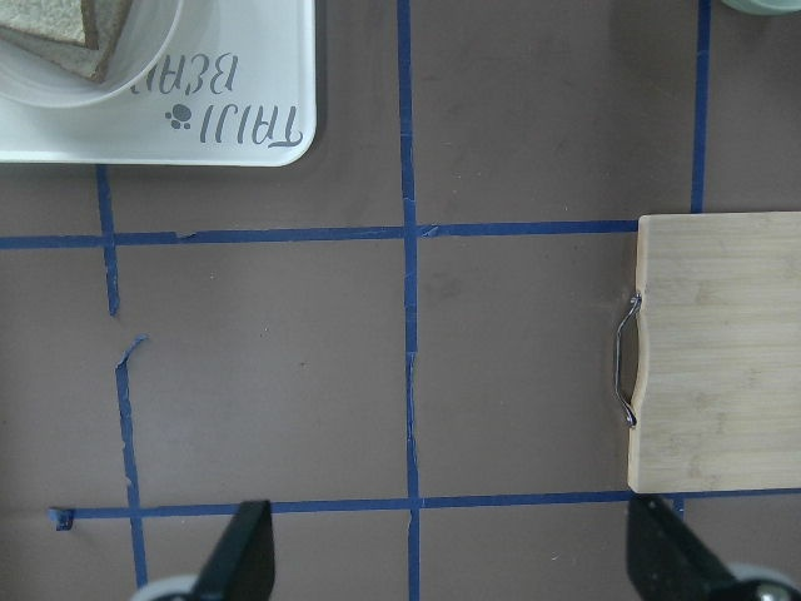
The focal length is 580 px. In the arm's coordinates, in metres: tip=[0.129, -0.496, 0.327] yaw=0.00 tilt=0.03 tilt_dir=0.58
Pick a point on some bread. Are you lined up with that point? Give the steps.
Bread: at (88, 63)
Going straight down, the gripper lands at: (408, 332)
Offset right in the image ≈ -0.236 m
Offset up in the image ≈ 0.213 m
Image right, in the arm's axes = (cos(yaw), sin(yaw)) = (cos(0.00), sin(0.00)) = (1.000, 0.000)
Image up, in the arm's axes = (-sin(yaw), cos(yaw)) = (0.000, 1.000)
Move = offset right × image right + offset up × image up = -0.236 × (1.000, 0.000) + 0.213 × (0.000, 1.000) = (-0.236, 0.213) m
Target = tip + move = (0.129, -0.496) + (-0.236, 0.213) = (-0.107, -0.283) m
Distance to move = √((-0.236)² + 0.213²) = 0.318 m
Lined up (within 0.02 m)? 0.318 ≥ 0.02, so no
